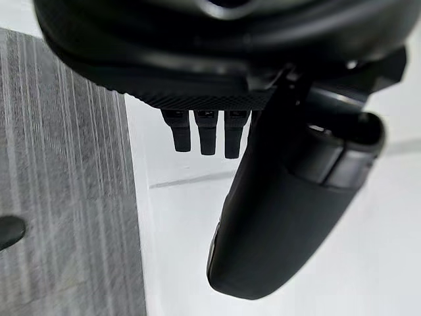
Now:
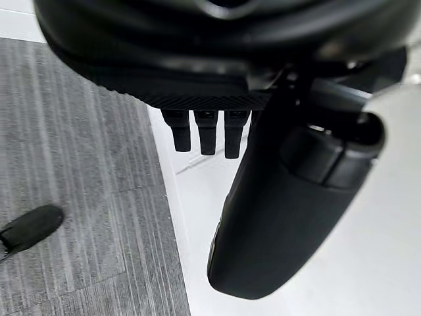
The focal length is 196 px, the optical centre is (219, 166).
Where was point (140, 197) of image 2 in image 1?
[109, 205]
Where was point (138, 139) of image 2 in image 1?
[113, 145]
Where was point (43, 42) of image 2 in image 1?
[19, 31]
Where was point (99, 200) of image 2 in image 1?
[65, 207]
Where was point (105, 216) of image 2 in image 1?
[69, 223]
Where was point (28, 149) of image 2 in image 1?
out of view
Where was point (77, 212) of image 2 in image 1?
[40, 219]
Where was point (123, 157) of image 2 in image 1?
[95, 162]
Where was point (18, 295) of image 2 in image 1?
out of view
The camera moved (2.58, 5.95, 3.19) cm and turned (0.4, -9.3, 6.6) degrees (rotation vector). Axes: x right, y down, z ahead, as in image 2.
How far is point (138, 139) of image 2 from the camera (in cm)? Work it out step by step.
Same point in image 1: (113, 145)
Lens distortion: small
Without the rotation = (113, 145) rotated by (-0.4, 9.3, -6.6) degrees = (150, 158)
Shift in y = 158 - 139 = 19 px
Pixels from centre = 158 - 166 = -8 px
Depth = (focal length · move down - pixels from centre · move ahead) / shift = (196 · 5.95 - (-8) · 3.19) / 19 = (1166.2 - (-25.52)) / 19 = 1191.72 / 19 = 62.7 cm
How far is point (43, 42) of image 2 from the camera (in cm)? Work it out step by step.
Same point in image 1: (19, 31)
Lens distortion: too large to triangulate
Depth ≈ 53.1 cm
